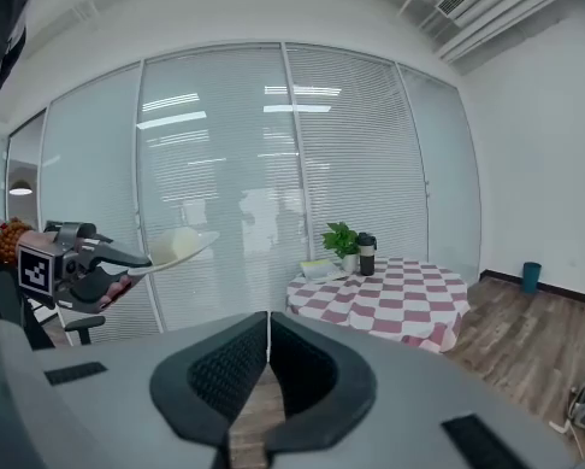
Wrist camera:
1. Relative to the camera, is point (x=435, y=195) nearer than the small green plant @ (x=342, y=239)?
no
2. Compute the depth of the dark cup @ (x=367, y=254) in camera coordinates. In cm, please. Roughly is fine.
88 cm
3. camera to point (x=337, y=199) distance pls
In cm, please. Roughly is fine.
123 cm
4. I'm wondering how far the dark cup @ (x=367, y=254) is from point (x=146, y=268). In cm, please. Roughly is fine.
89 cm
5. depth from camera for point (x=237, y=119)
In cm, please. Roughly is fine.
104 cm
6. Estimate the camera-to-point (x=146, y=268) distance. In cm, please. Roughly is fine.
22 cm
